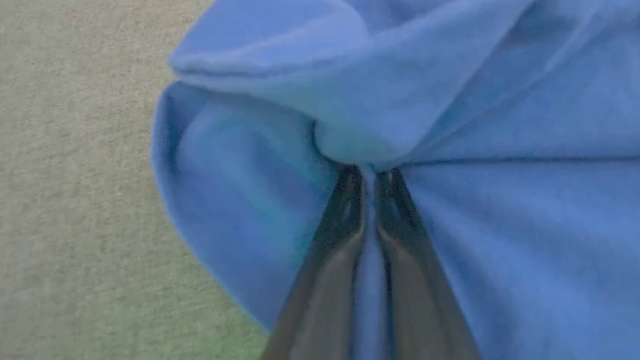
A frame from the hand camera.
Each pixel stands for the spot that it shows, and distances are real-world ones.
The distance of the point at (173, 301) from the point at (19, 81) is about 12.7 centimetres.
In this photo, of the point at (37, 19) and the point at (68, 300), the one closer to the camera is the point at (68, 300).
From the viewpoint of this photo, the point at (86, 297) is 11.0 centimetres away.
The point at (86, 297) and the point at (234, 337) sit about 4.7 centimetres from each other.
For the point at (173, 301) versus the point at (95, 110), closer to the camera is the point at (173, 301).
